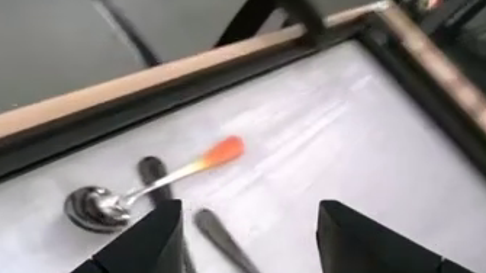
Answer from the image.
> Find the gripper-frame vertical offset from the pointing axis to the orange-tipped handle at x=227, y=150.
7.9 centimeters down
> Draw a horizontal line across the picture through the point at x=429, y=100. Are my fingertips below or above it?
Below
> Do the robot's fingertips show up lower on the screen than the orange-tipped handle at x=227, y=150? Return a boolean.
True
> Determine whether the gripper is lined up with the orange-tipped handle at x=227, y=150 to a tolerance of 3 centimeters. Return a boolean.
False
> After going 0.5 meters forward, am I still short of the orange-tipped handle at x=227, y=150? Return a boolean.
False
